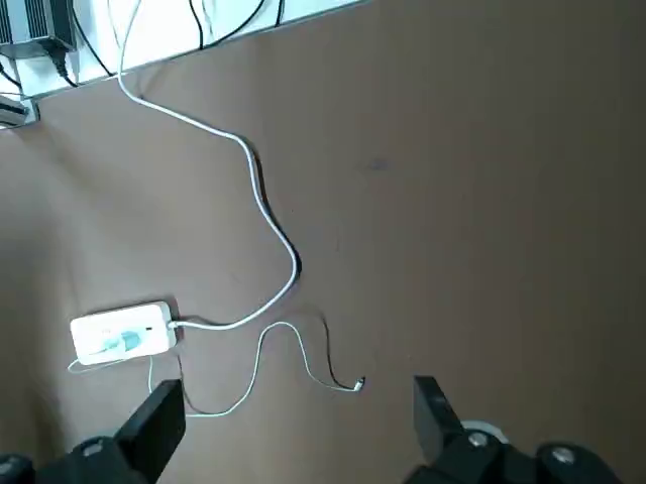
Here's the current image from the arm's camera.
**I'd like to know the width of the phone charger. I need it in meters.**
0.089 m.

